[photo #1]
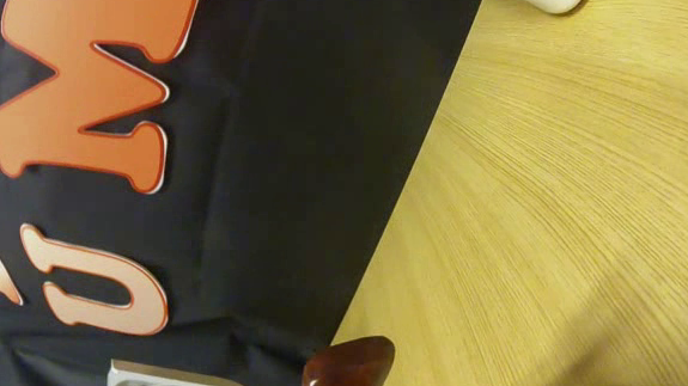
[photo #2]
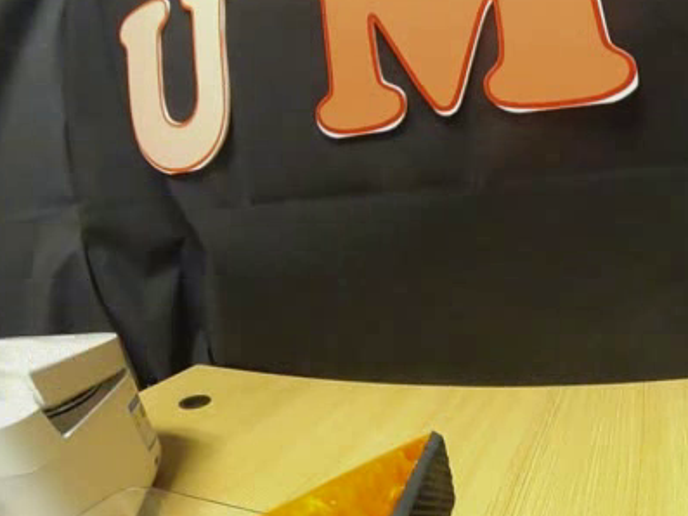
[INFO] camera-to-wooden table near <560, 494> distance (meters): 0.431
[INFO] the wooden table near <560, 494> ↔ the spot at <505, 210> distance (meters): 0.324
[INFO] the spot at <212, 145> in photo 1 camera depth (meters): 0.512
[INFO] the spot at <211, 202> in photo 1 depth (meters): 0.560
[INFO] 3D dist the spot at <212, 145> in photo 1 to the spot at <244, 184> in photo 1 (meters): 0.084
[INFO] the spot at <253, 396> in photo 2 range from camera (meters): 0.825
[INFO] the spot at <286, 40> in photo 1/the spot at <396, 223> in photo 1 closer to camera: spot at <286, 40> in photo 1
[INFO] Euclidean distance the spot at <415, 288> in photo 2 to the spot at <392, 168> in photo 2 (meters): 0.161
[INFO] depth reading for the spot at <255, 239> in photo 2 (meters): 0.769
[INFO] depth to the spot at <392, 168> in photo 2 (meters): 0.608
